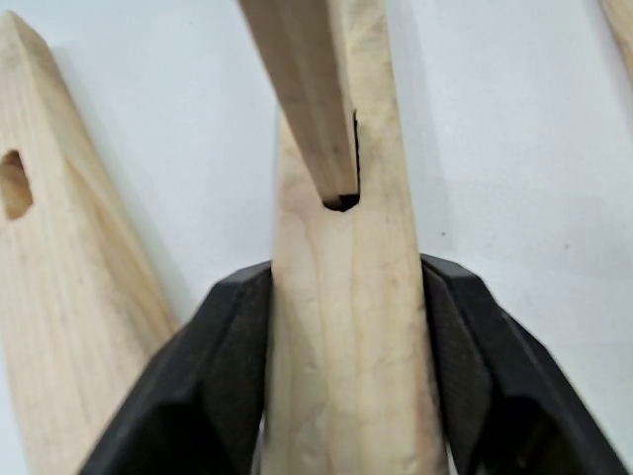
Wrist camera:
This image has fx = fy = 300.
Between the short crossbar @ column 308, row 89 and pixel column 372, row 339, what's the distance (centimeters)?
around 5.7cm
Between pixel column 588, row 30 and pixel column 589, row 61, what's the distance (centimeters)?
around 2.0cm
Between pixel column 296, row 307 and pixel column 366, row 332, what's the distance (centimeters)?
around 2.0cm
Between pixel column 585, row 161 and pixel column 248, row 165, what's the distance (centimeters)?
around 12.5cm
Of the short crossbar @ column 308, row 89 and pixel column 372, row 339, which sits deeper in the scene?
pixel column 372, row 339
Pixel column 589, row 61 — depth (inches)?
around 4.8in
